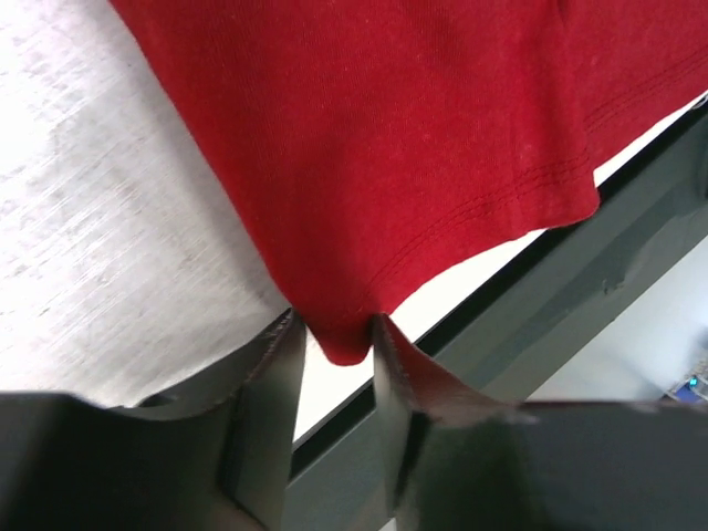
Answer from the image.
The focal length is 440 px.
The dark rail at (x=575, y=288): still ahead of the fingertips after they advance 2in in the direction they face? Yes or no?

yes

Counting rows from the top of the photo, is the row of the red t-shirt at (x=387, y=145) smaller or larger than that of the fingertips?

smaller

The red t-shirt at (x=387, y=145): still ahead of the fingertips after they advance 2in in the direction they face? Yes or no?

no

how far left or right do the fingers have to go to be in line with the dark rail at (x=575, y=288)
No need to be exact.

0.14m right

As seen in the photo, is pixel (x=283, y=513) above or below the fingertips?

below

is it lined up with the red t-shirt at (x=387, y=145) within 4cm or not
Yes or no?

no

